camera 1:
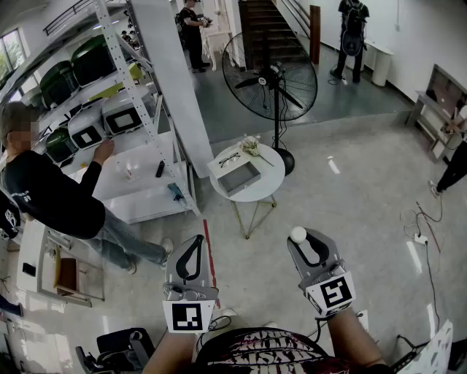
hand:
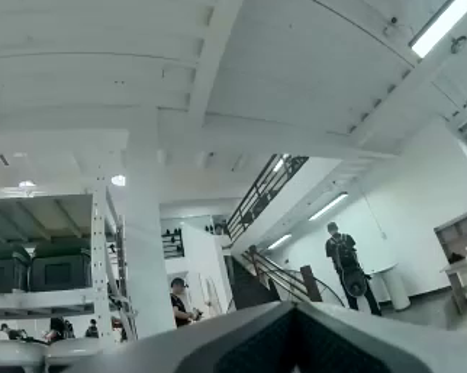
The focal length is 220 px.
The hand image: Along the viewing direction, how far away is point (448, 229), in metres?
Approx. 2.1 m.
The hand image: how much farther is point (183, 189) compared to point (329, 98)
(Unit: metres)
Approx. 4.8 m.
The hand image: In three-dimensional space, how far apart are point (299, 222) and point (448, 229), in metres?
Approx. 3.1 m.
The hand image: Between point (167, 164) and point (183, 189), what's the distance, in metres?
Approx. 0.9 m.
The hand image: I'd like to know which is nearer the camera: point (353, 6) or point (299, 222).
Point (353, 6).
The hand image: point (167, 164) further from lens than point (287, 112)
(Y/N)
Y.
